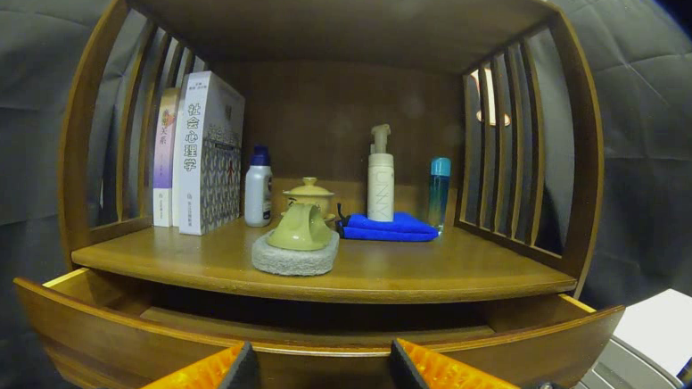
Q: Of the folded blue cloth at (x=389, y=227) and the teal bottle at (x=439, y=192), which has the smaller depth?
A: The folded blue cloth.
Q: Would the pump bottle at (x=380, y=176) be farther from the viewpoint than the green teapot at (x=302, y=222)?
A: Yes.
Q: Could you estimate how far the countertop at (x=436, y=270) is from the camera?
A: 10.6 in.
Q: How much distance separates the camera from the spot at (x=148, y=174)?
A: 13.5 in.
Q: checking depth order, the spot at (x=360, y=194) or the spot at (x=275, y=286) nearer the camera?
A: The spot at (x=275, y=286).
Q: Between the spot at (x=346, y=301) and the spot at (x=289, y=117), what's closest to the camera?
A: The spot at (x=346, y=301).
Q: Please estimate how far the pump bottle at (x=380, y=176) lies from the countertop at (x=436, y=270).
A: 9.3 in.
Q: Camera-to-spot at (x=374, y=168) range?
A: 18.6 in.
